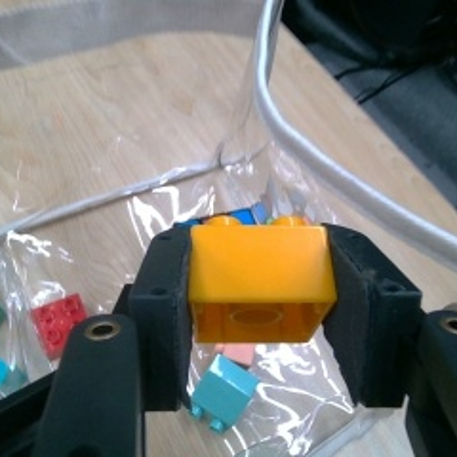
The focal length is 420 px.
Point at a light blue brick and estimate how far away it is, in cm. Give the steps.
Pixel: (223, 393)
Endpoints: (208, 416), (239, 368)
Span in pixels = √((239 − 208)² + (416 − 368)²) = 57 px
True span ≈ 3.4 cm
Depth = focal length × true span / span in pixels = 420 × 3.4 / 57 = 25.1 cm
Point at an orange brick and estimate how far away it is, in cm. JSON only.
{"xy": [259, 278], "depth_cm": 9.1}
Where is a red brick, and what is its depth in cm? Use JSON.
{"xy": [58, 320], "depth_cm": 26.7}
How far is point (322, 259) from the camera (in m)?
0.094
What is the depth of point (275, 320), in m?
0.103
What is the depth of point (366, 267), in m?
0.080
